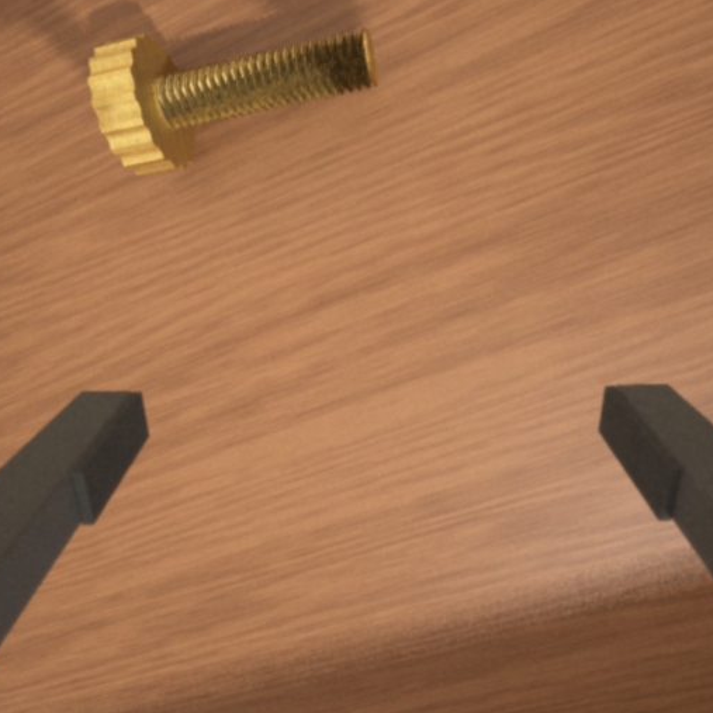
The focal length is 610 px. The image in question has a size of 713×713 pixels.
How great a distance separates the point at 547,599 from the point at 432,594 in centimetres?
4.7

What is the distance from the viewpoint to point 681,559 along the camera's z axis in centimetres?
24.2

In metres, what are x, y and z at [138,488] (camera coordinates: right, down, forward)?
(-0.100, 0.060, 0.281)

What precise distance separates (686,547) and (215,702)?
22.0 centimetres

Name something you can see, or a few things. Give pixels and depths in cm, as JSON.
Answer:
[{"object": "bolt", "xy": [170, 103], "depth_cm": 21.9}]

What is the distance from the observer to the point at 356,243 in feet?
0.808

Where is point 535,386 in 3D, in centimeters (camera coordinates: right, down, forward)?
(7.1, 1.2, 24.2)

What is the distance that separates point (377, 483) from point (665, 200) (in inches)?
6.19

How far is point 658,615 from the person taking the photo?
0.811 ft

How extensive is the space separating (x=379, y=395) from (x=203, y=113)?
5.05 inches

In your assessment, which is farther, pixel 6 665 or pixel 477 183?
pixel 6 665

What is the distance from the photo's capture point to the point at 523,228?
0.768 feet

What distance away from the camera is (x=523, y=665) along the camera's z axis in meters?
0.260

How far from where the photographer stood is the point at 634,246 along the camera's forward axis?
228mm

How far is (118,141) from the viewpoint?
215mm

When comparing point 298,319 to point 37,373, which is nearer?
point 298,319

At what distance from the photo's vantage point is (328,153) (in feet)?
0.797

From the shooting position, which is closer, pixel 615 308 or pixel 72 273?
pixel 615 308
